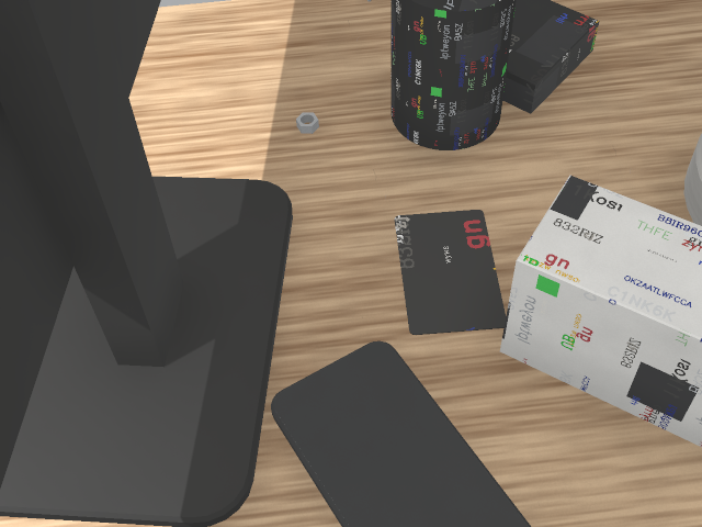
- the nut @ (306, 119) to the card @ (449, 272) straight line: 15.4 centimeters
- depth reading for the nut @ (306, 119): 60.0 centimeters
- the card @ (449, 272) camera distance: 52.1 centimeters
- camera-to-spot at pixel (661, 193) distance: 55.4 centimeters
